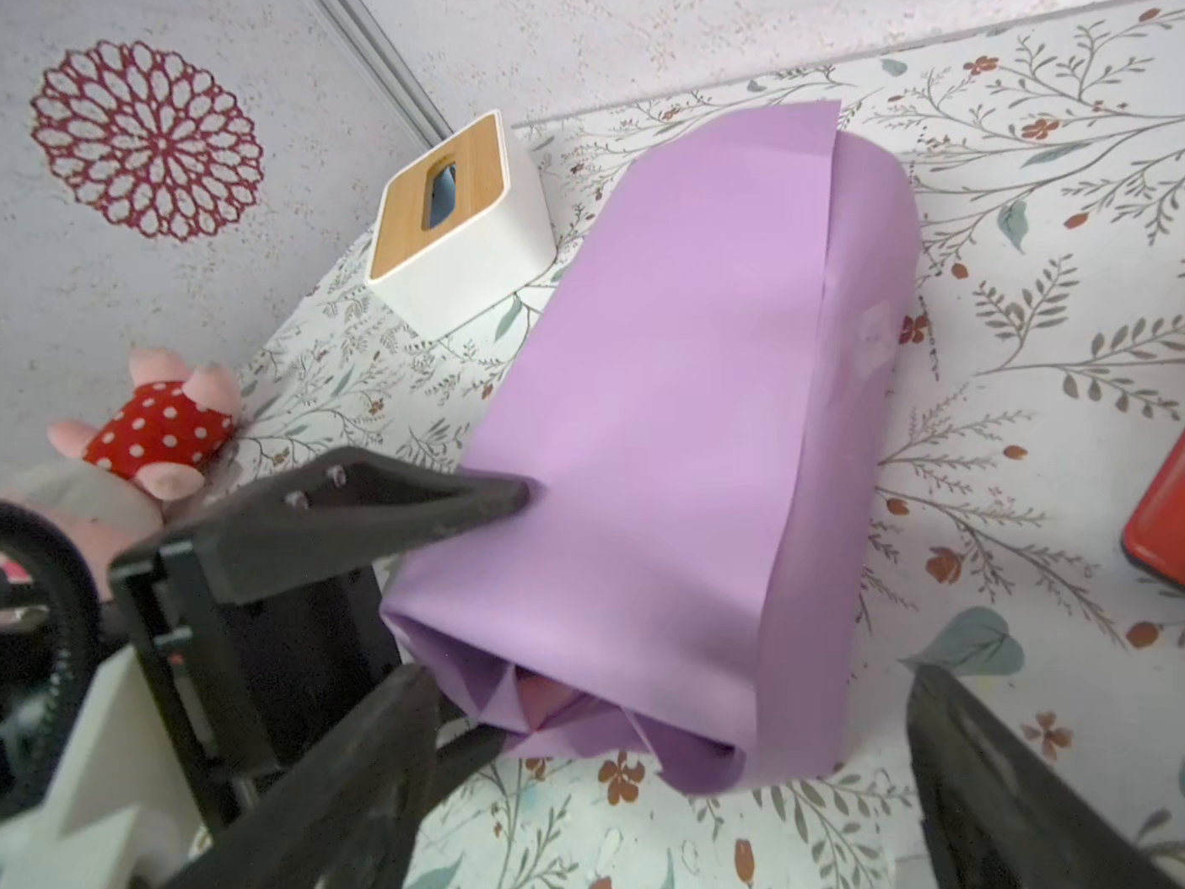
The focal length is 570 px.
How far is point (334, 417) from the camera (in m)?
0.432
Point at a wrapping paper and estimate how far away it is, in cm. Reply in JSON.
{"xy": [659, 407], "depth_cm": 18.3}
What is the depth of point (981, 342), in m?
0.235
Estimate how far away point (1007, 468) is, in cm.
20.2
